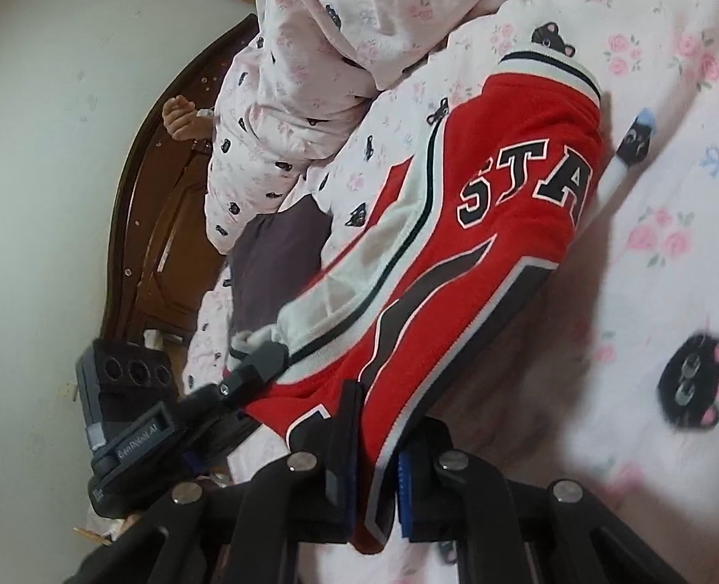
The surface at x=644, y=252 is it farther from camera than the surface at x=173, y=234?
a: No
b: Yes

a

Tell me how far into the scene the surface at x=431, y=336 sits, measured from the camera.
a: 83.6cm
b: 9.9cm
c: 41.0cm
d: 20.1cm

b

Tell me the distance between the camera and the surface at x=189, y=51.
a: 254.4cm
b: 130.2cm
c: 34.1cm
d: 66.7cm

b

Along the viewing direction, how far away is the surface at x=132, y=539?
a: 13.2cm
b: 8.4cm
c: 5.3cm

c

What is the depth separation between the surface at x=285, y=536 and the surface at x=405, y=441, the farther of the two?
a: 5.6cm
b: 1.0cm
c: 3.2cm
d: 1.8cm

c

